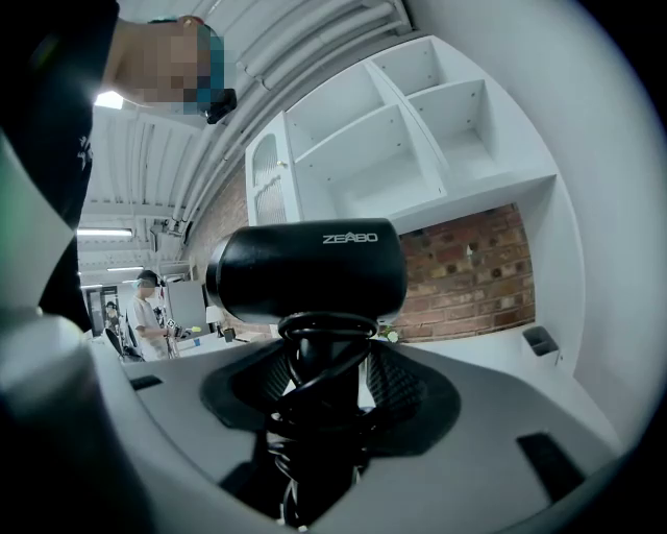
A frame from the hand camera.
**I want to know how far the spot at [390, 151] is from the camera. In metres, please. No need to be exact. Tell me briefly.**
The depth of the spot at [390, 151] is 0.52 m.

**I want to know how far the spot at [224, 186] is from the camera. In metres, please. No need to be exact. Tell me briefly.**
The depth of the spot at [224, 186] is 1.55 m.

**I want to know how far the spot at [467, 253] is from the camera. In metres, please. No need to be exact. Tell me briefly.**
The depth of the spot at [467, 253] is 0.48 m.

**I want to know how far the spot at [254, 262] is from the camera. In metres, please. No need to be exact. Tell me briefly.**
The depth of the spot at [254, 262] is 0.09 m.

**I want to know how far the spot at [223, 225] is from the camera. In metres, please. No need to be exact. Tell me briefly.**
The depth of the spot at [223, 225] is 1.53 m.

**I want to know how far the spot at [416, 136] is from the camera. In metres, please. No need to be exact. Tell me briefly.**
The depth of the spot at [416, 136] is 0.34 m.

